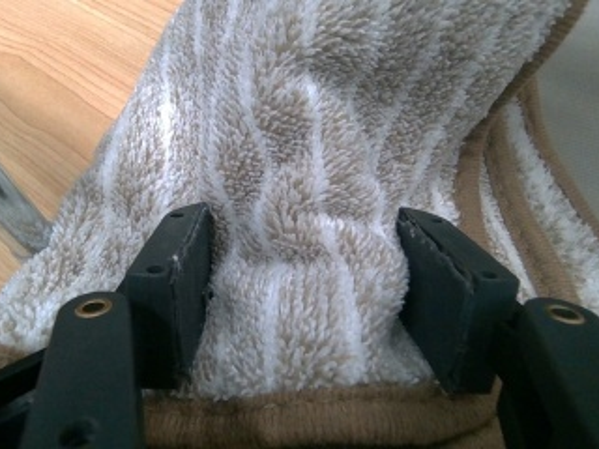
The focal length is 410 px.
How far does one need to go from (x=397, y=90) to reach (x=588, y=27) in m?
0.161

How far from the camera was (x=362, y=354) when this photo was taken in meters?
0.083

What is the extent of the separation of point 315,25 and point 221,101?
0.091 ft

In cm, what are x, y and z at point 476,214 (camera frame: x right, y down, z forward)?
(5.1, -0.3, 12.2)

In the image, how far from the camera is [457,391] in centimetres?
7.8

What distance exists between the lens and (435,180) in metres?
0.126

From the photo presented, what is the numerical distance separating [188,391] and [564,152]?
15.1cm

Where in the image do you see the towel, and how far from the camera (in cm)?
(319, 139), 9.6 cm

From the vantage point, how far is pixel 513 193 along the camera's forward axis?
13.4 centimetres

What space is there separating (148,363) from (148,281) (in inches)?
0.60

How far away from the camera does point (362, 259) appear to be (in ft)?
0.298

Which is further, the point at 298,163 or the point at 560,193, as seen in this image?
the point at 560,193

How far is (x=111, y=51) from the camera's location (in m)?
0.172

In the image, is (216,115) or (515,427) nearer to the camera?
(515,427)

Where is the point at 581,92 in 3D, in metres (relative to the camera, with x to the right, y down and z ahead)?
(0.116, -0.055, 0.177)

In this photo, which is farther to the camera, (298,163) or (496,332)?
(298,163)

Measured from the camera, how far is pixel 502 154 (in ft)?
0.481

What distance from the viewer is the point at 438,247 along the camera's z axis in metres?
0.085
